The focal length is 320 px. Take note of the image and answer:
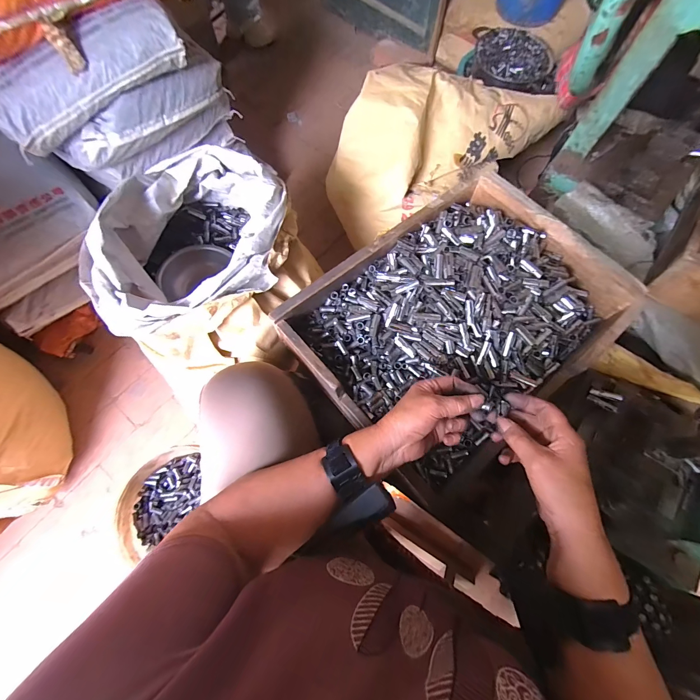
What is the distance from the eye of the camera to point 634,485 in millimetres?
419

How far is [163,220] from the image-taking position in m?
0.613

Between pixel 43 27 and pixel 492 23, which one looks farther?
pixel 492 23

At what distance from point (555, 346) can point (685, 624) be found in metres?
0.371

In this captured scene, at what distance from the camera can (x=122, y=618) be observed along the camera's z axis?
0.221 m

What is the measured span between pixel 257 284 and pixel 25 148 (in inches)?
22.88

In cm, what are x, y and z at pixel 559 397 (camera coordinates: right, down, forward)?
(31.6, 7.2, 48.7)

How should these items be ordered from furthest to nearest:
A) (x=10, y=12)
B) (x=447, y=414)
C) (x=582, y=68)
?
(x=10, y=12), (x=582, y=68), (x=447, y=414)

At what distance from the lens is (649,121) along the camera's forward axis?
663 millimetres

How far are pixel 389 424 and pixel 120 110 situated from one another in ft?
2.783

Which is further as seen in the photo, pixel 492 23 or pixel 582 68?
pixel 492 23

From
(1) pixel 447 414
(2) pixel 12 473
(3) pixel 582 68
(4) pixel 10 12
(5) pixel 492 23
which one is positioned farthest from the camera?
(5) pixel 492 23

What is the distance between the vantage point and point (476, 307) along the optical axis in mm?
478

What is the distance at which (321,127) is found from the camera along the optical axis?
3.951 ft

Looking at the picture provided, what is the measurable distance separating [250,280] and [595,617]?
0.564m

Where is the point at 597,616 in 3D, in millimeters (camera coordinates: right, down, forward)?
(212, 228, 276)

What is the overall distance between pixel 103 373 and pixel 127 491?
0.428 m

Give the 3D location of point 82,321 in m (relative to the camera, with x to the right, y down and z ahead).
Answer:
(-0.713, -0.075, 0.858)

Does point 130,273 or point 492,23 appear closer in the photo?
point 130,273

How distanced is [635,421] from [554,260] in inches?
10.40

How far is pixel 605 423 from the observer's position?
1.477 ft

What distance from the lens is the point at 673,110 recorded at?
652mm

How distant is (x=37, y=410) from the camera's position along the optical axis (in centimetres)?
68.4
